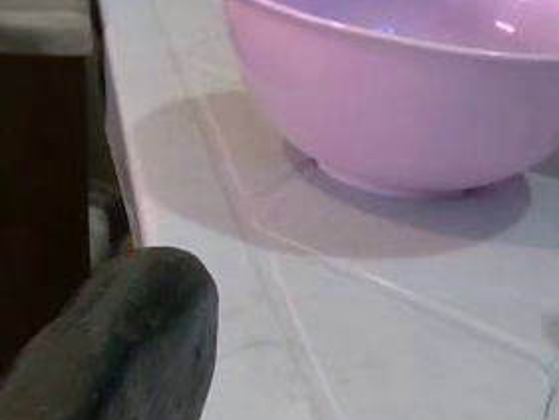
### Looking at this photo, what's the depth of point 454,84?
About 21.6 centimetres from the camera.

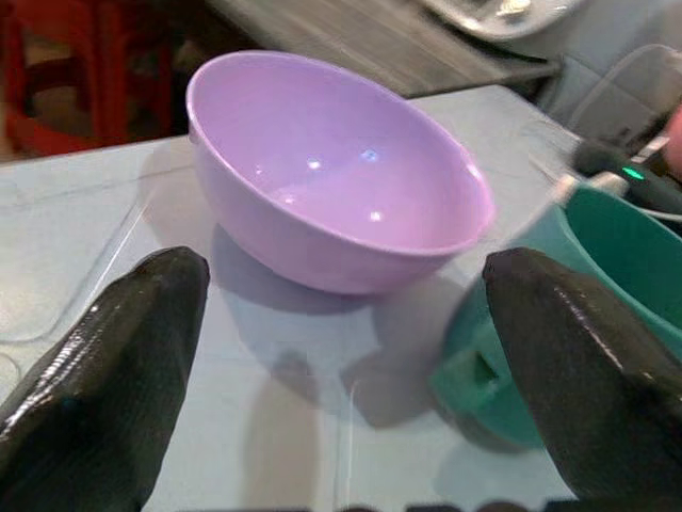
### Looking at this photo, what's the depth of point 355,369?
About 17.3 centimetres from the camera.

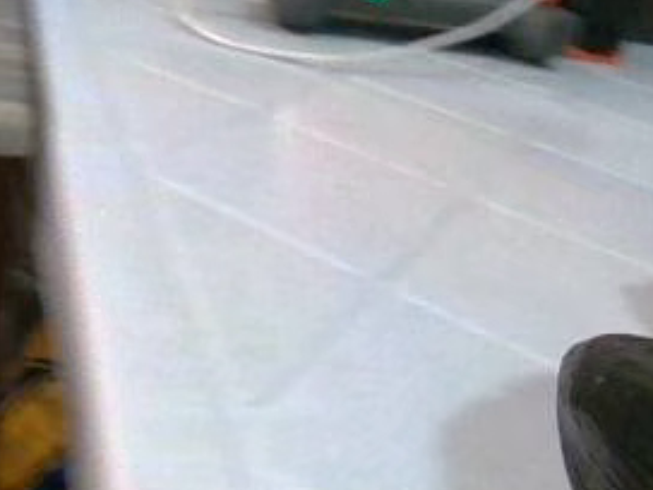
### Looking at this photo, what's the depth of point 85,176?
About 32.9 centimetres from the camera.

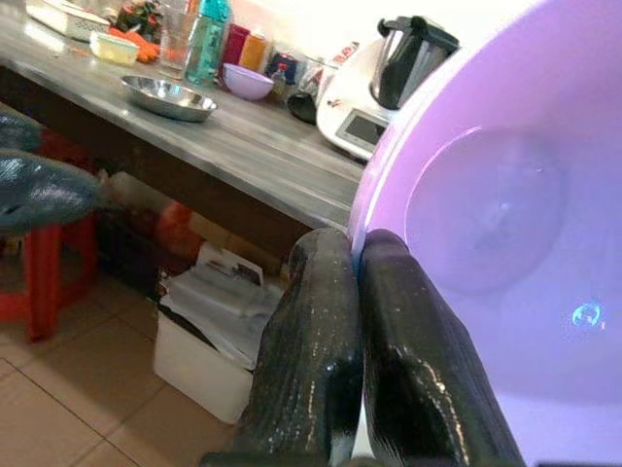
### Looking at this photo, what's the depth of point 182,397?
About 91.9 centimetres from the camera.

